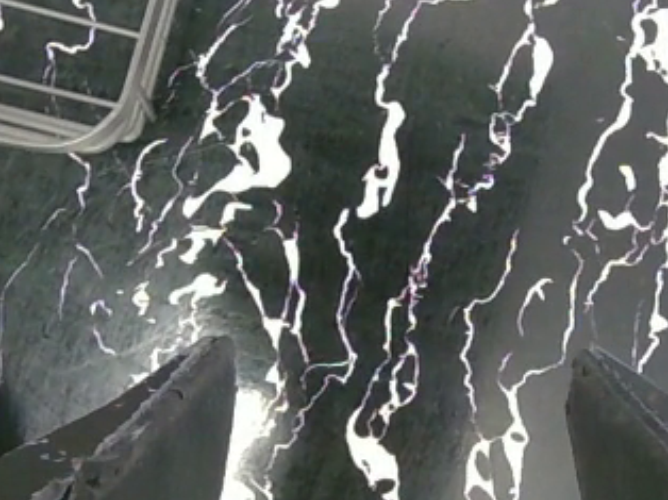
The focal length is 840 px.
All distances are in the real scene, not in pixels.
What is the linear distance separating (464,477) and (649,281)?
0.121m

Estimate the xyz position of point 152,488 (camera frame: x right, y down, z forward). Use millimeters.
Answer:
(-22, 30, 105)

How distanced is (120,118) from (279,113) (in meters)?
0.067

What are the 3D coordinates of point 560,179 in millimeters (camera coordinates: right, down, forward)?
(102, -31, 367)

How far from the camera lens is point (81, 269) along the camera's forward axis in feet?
1.171

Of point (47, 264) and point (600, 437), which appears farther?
point (47, 264)

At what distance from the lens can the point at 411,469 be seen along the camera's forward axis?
36.0 cm

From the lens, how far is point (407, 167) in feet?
1.197

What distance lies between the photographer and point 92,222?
1.174 feet

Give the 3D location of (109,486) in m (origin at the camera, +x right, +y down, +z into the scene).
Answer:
(-0.024, 0.025, 0.091)

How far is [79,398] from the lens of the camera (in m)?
0.355

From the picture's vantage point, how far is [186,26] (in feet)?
1.192

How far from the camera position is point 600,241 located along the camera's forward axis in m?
0.367

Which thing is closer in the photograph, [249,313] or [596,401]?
[596,401]

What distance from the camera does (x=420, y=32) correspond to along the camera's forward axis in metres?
0.368

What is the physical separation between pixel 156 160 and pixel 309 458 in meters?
0.142

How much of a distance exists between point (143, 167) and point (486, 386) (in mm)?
175

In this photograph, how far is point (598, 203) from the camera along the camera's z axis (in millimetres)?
368

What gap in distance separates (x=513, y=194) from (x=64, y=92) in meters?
0.197

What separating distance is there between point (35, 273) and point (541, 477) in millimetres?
234

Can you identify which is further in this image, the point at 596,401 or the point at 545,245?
the point at 545,245
